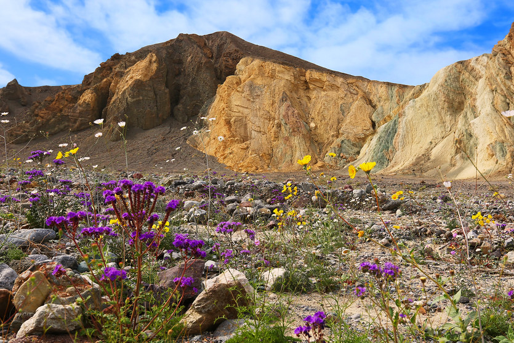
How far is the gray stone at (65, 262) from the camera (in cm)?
379.1
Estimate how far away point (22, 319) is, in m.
2.848
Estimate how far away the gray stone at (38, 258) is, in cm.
383.2
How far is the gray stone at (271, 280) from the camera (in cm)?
386.2
